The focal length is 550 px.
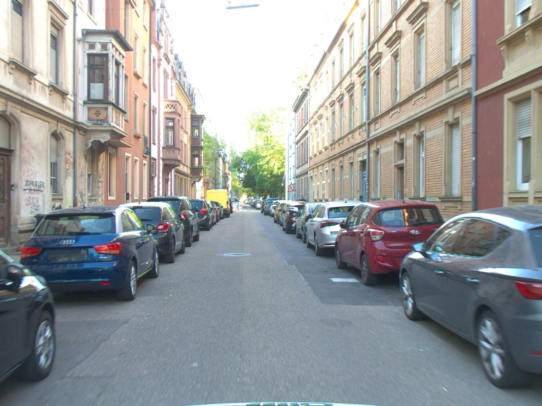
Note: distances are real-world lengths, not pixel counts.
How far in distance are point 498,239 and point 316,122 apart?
4040 centimetres

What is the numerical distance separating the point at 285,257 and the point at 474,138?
224 inches

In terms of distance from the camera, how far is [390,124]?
2241 cm

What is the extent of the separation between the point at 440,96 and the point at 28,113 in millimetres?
12091

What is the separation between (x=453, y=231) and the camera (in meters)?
6.15

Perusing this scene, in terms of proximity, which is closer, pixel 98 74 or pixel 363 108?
pixel 98 74

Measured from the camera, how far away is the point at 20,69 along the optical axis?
14.6m

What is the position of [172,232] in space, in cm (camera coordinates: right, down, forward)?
(-241, 69, 1327)

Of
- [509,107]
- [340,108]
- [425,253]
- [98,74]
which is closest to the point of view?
[425,253]

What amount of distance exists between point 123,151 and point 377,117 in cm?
1246

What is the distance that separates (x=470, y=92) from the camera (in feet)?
47.2

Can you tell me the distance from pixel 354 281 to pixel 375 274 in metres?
0.53

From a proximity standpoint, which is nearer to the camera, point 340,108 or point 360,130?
point 360,130

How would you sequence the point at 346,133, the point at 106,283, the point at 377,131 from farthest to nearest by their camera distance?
1. the point at 346,133
2. the point at 377,131
3. the point at 106,283

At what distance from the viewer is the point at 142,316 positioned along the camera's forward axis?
7.10 meters

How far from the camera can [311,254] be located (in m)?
15.4

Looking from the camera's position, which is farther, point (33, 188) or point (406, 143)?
point (406, 143)

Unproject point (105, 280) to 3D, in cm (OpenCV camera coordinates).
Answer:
(-239, 108, 786)

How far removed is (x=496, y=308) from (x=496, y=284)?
0.21 m

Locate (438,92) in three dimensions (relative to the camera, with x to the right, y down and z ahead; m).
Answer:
(5.17, -3.26, 16.93)

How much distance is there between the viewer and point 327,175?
40.3m

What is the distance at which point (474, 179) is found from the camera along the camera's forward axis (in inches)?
559

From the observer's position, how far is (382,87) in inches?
943
